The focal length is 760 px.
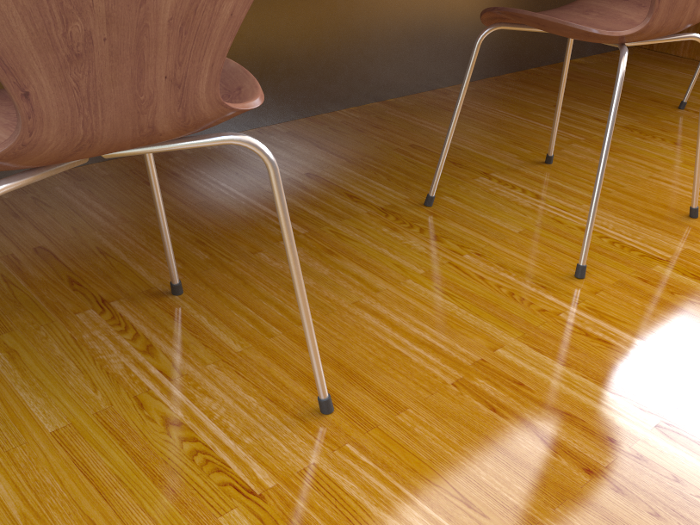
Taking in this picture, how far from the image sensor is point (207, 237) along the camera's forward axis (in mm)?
1365

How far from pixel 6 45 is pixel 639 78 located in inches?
91.3

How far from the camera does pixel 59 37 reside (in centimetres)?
59

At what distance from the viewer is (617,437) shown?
94 cm

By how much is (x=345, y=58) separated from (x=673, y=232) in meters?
0.95

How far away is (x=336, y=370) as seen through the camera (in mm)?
1036

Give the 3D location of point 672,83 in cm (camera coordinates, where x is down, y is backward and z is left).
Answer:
(-58, -246, -105)

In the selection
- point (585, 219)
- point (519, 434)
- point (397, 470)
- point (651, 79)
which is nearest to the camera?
point (397, 470)

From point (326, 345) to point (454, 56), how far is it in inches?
56.1

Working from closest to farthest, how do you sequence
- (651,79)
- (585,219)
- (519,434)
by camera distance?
(519,434)
(585,219)
(651,79)

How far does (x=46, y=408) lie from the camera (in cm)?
95

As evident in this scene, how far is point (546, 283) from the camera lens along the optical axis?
1.27 meters

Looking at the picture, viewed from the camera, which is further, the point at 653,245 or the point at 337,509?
the point at 653,245

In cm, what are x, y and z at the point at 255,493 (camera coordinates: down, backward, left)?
(25, -84, 10)

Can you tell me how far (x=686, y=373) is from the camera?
1061mm

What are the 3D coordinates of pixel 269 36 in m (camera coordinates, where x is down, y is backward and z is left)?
(-0.53, -1.81, 0.19)

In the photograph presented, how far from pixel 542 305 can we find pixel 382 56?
3.58 ft

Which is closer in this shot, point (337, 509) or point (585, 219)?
point (337, 509)

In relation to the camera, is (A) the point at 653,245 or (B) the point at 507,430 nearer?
(B) the point at 507,430

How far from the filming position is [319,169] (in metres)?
1.67

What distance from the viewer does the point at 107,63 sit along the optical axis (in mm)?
626

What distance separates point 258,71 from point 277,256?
26.8 inches

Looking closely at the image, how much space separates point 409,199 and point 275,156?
13.9 inches
